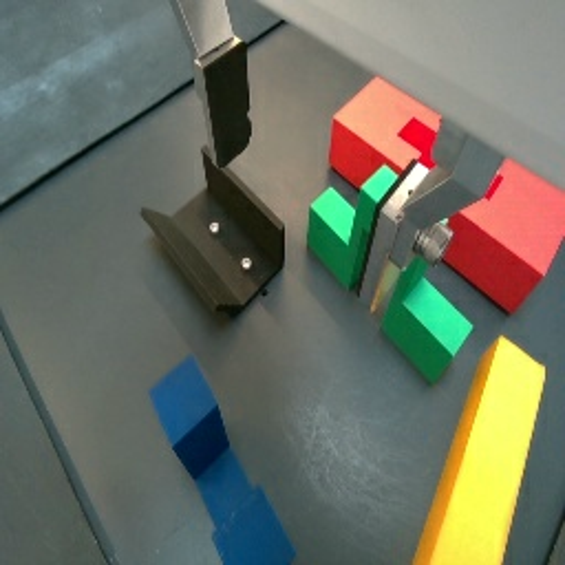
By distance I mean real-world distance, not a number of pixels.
> how far between the point at column 80, row 378 and the point at column 25, row 367
0.054 meters
> Check which of the point at column 396, row 307 and the point at column 363, row 153 is farther from the camera.
the point at column 363, row 153
> Depth to the point at column 252, row 49, please.
0.533 meters
> The point at column 274, row 270 — depth?
0.348 meters
